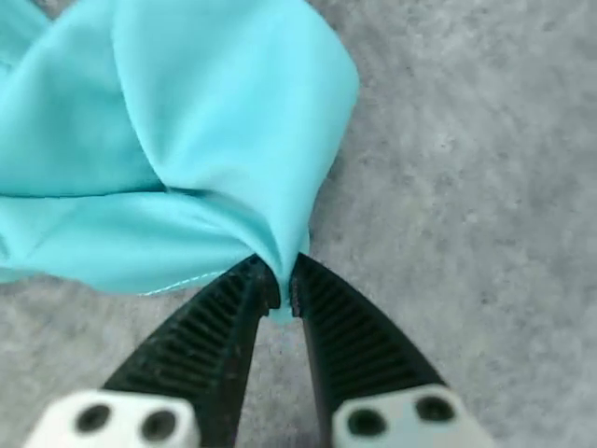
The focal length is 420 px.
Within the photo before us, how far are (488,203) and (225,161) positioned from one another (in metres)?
0.108

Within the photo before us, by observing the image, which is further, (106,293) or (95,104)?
(106,293)

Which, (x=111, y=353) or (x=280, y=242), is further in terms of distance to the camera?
(x=111, y=353)

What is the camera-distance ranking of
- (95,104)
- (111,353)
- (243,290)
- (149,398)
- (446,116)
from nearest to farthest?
(149,398) → (243,290) → (95,104) → (446,116) → (111,353)

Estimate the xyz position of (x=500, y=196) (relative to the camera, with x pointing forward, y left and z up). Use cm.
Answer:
(17.1, -8.3, 0.9)

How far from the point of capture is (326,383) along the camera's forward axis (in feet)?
0.281

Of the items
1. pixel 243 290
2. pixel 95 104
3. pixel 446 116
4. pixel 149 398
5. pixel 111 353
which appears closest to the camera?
pixel 149 398

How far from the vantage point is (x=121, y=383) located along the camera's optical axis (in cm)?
8.3

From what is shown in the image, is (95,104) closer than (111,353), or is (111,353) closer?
(95,104)

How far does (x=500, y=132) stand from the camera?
0.528ft

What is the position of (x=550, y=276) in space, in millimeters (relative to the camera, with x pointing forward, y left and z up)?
(187, -113, -26)

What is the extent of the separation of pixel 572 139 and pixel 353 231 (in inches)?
3.62

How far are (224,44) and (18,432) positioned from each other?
0.196m

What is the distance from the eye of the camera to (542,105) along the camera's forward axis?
6.25 inches

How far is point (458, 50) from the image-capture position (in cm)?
14.9

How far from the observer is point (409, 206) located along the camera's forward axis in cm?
16.8

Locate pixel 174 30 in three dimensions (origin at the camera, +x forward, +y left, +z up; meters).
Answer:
(0.124, 0.035, 0.055)

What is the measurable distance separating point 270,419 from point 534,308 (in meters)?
0.132

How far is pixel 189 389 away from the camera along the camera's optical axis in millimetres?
82

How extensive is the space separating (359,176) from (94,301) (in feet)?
0.386

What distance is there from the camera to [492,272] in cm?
18.3

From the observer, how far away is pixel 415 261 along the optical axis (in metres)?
0.177

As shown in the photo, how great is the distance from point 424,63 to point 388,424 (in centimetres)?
12.2
